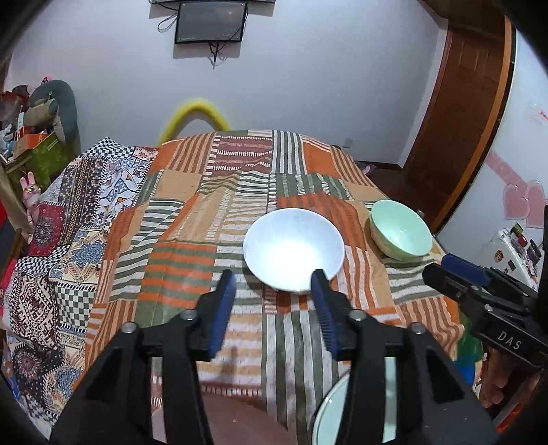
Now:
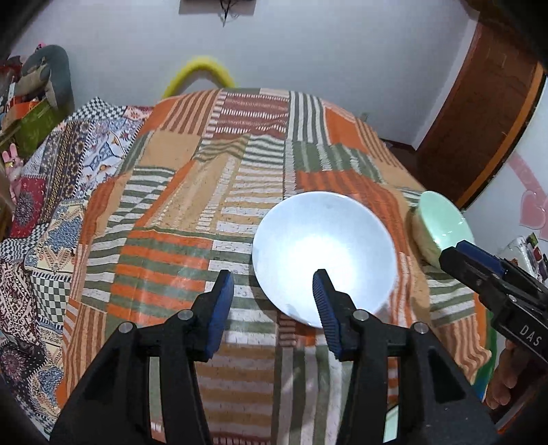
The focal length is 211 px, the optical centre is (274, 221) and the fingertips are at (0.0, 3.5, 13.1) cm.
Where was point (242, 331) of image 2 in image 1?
[238, 304]
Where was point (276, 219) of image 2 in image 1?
[259, 229]
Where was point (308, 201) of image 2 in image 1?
[281, 215]
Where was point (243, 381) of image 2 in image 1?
[239, 339]
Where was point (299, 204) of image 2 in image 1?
[274, 217]
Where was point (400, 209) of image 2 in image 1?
[360, 217]
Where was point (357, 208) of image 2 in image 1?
[318, 218]
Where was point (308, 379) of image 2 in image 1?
[287, 338]
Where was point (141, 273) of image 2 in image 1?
[166, 269]
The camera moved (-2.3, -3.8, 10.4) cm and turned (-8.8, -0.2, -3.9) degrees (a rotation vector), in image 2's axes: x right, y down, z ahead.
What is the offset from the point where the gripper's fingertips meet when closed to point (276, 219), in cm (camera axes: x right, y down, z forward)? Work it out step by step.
In image 1: (259, 229)
Lens distortion: small
Corrected for the turn = (259, 229) rotated by (8.8, 0.2, 3.9) degrees = (260, 195)
Disparity in y = 195 − 219 = -24 px
Pixels from centre = 195 − 221 = -26 px
Depth = (focal length × move down − pixels from centre × move ahead) / disparity = (211 × (-3.8) − (-26) × 10.4) / (-24) = (-801.8 − (-270.4)) / (-24) = -531.4 / (-24) = 22.1 cm
Right of the camera = (x − centre x) × depth / focal length = (276 − 274) × 22.1 / 211 = 0.2 cm
Down from the camera = (y − centre y) × depth / focal length = (219 − 221) × 22.1 / 211 = -0.2 cm
From the fingertips = (right, down, depth) − fingertips = (0.2, -0.2, 22.1) − (0.0, 3.5, 13.1) = (0.2, -3.7, 9.0) cm
Between the fingers? no
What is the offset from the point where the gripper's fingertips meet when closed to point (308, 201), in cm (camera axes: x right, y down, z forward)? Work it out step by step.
In image 1: (281, 215)
Lens distortion: small
Corrected for the turn = (281, 215) rotated by (8.8, 0.2, 3.9) degrees = (283, 183)
Disparity in x = 283 − 308 = -25 px
Pixels from centre = 283 − 274 = 9 px
Depth = (focal length × move right − pixels from centre × move ahead) / disparity = (211 × (-2.3) − 9 × 10.4) / (-25) = (-485.3 − 93.6) / (-25) = -578.9 / (-25) = 23.2 cm
Right of the camera = (x − centre x) × depth / focal length = (308 − 274) × 23.2 / 211 = 3.7 cm
Down from the camera = (y − centre y) × depth / focal length = (201 − 221) × 23.2 / 211 = -2.2 cm
From the fingertips = (right, down, depth) − fingertips = (3.7, -2.2, 23.2) − (0.0, 3.5, 13.1) = (3.7, -5.7, 10.1) cm
Between the fingers? no
